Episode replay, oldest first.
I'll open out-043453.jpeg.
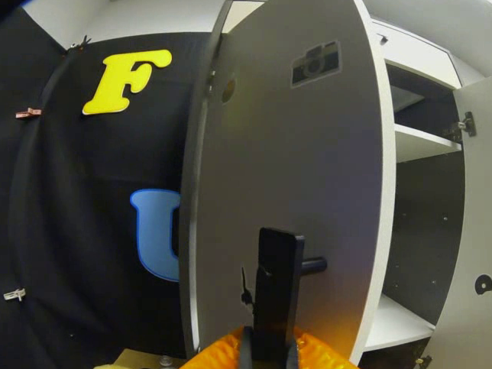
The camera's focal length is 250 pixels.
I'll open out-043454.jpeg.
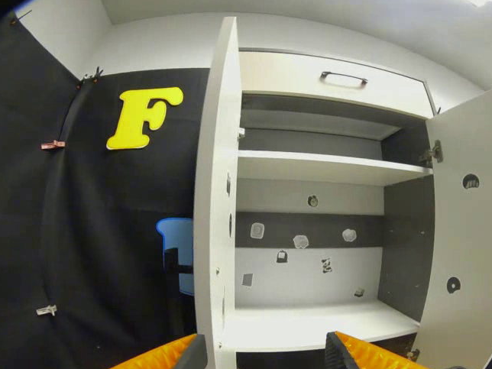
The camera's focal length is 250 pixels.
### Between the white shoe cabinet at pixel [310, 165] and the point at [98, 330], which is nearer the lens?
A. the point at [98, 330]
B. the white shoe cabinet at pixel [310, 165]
B

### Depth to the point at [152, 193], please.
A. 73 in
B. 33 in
B

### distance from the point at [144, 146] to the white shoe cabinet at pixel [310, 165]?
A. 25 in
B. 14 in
A

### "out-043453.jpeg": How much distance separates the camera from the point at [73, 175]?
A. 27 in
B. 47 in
A

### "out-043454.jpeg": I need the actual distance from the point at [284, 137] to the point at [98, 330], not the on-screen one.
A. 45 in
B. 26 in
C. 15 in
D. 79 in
A

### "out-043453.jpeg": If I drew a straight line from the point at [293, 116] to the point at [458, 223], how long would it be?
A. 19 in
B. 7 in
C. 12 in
A

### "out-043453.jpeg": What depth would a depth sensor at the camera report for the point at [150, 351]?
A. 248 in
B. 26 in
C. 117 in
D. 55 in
B

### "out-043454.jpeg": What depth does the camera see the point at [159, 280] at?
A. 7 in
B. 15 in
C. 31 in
C

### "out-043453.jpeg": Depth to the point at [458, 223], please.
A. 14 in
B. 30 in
A

